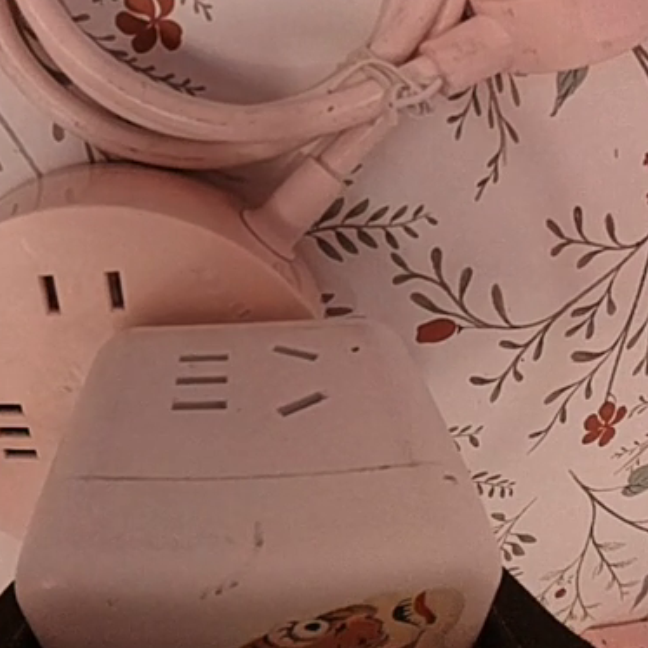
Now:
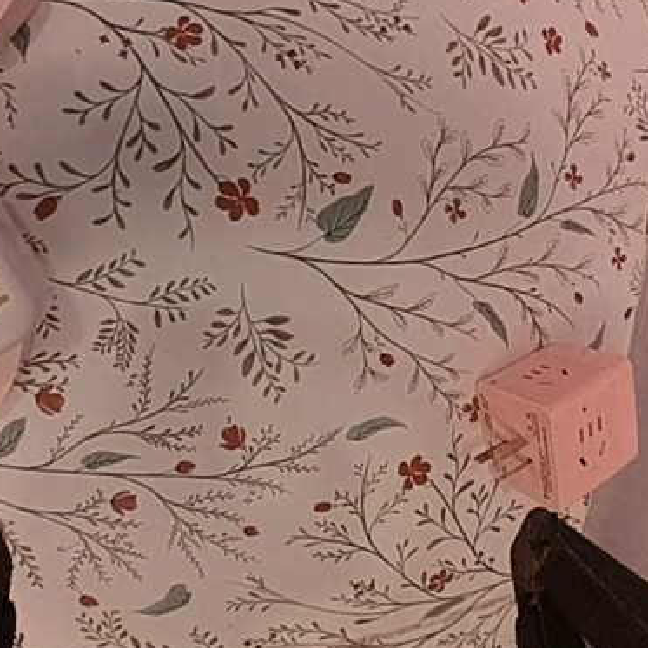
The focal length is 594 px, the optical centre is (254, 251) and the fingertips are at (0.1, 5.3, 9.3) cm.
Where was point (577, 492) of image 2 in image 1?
out of view
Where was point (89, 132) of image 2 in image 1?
[552, 271]
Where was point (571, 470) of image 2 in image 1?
out of view
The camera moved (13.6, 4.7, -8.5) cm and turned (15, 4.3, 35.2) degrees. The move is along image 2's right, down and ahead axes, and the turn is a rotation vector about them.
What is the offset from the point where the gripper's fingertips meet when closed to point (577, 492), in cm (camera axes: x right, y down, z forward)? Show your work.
In image 1: out of view, so can't triangulate
Depth by eye ≈ 23.7 cm
Right of the camera ≈ 15.3 cm
Down from the camera ≈ 11.4 cm
From the fingertips = (right, down, depth) - fingertips = (15.3, 11.4, 23.7) - (0.1, 5.3, 9.3) = (15.2, 6.1, 14.4) cm
Between the fingers? no
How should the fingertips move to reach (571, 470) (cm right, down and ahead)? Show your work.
In image 1: out of view, so can't triangulate
Depth by eye ≈ 23.5 cm
Right of the camera ≈ 14.7 cm
Down from the camera ≈ 10.1 cm
From the fingertips = (right, down, depth) - fingertips = (14.7, 10.1, 23.5) - (0.1, 5.3, 9.3) = (14.6, 4.8, 14.2) cm
Between the fingers? no
